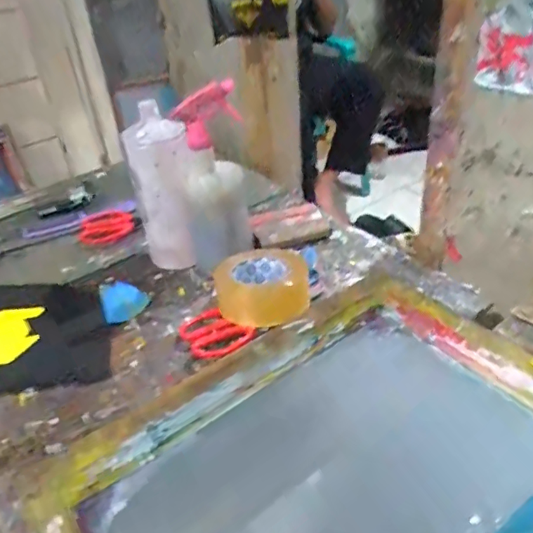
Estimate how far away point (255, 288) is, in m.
0.614
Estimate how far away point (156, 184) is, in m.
0.657
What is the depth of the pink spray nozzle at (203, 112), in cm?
60.3
